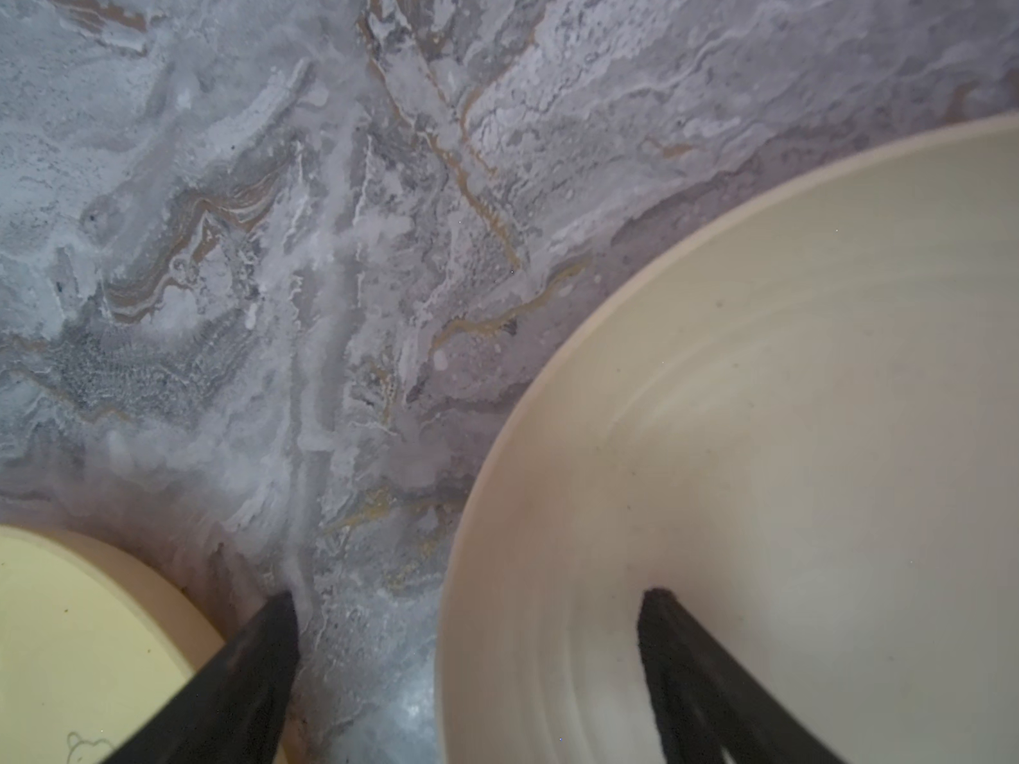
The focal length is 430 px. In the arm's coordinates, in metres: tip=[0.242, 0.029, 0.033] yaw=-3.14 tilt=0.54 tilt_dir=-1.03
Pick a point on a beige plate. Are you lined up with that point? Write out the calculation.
Beige plate: pixel (794, 438)
Where the gripper would land: (461, 617)
Offset right in the image ≈ 0.070 m
Offset up in the image ≈ 0.036 m
Image right, in the arm's axes = (cos(yaw), sin(yaw)) = (cos(-3.14), sin(-3.14)) = (-1.000, -0.002)
Image up, in the arm's axes = (-sin(yaw), cos(yaw)) = (0.002, -1.000)
Move = offset right × image right + offset up × image up = 0.070 × (-1.000, -0.002) + 0.036 × (0.002, -1.000) = (-0.070, -0.036) m
Goal = tip + move = (0.242, 0.029) + (-0.070, -0.036) = (0.172, -0.007) m
Length of the move = √((-0.070)² + (-0.036)²) = 0.079 m
Lined up (within 0.02 m)? 0.079 ≥ 0.02, so no
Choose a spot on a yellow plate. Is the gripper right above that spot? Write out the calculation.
Yellow plate: pixel (24, 642)
Where the gripper would land: (461, 617)
Offset right in the image ≈ -0.174 m
Offset up in the image ≈ -0.045 m
Image right, in the arm's axes = (cos(yaw), sin(yaw)) = (cos(-3.14), sin(-3.14)) = (-1.000, -0.002)
Image up, in the arm's axes = (-sin(yaw), cos(yaw)) = (0.002, -1.000)
Move = offset right × image right + offset up × image up = -0.174 × (-1.000, -0.002) + (-0.045) × (0.002, -1.000) = (0.174, 0.045) m
Goal = tip + move = (0.242, 0.029) + (0.174, 0.045) = (0.416, 0.074) m
Length of the move = √(0.174² + 0.045²) = 0.180 m
Lined up (within 0.02 m)? 0.180 ≥ 0.02, so no
